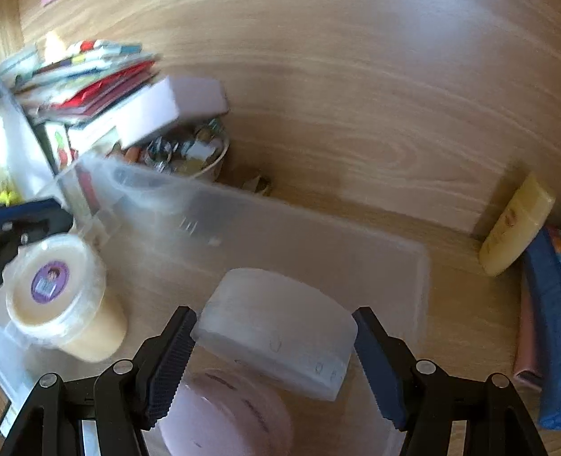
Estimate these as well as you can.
Which object has the greater depth, pixel (211, 216) or the purple label at (52, 285)? Reply in plain English. Pixel (211, 216) is further away.
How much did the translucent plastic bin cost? I can't tell its price from the photo.
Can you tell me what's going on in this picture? A gripper with two dark fingers is at a pale round object above a translucent plastic bin holding a few other items, on a wood-grain surface with assorted clutter around it.
Depth reading at the white round container at (276, 330)? Reply in plain English. Looks like 0.085 meters.
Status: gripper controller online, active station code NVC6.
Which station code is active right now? NVC6
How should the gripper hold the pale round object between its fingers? Grip it evenly by its opposite sides, and lift it slowly clear of the bin's walls.
